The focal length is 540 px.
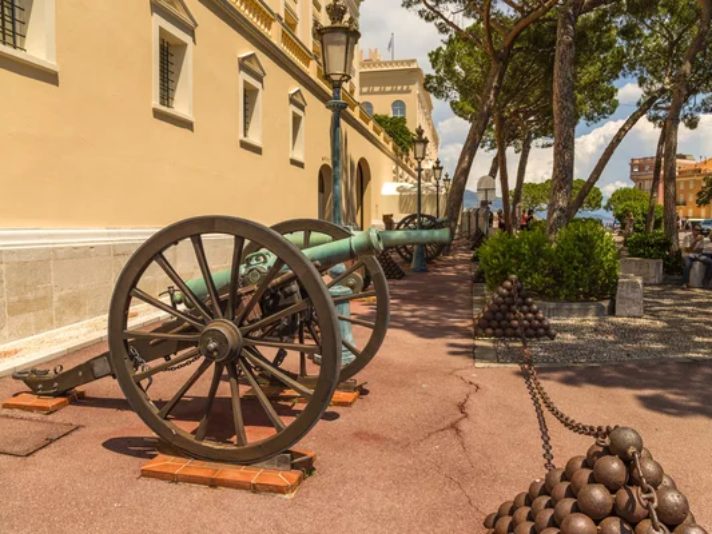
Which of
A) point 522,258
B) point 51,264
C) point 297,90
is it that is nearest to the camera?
point 51,264

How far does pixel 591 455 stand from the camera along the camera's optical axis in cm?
212

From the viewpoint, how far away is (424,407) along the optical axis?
14.4 feet

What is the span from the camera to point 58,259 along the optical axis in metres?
6.43

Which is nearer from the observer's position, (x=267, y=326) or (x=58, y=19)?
(x=267, y=326)

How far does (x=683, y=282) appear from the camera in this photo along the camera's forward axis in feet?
42.0

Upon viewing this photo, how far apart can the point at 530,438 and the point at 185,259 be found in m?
6.85

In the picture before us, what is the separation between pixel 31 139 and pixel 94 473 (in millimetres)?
4687

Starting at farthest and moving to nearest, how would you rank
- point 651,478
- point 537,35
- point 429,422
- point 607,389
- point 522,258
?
1. point 537,35
2. point 522,258
3. point 607,389
4. point 429,422
5. point 651,478

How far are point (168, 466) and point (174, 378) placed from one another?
2.16 meters

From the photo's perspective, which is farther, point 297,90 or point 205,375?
point 297,90

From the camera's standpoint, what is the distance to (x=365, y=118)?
24153mm

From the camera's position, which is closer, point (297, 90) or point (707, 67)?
point (297, 90)

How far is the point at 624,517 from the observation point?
190 centimetres

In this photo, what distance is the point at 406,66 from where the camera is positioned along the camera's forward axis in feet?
149

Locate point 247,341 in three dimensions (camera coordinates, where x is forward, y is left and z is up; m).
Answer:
(3.03, 0.60, -0.41)

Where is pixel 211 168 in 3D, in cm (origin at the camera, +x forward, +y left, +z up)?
(1040, 273, 186)

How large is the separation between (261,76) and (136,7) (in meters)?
4.72

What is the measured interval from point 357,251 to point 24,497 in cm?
220

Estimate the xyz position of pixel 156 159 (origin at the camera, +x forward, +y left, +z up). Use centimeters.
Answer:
(872, 316, 171)

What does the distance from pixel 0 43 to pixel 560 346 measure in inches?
288

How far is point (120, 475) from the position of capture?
3114 millimetres

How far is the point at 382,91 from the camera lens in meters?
46.1
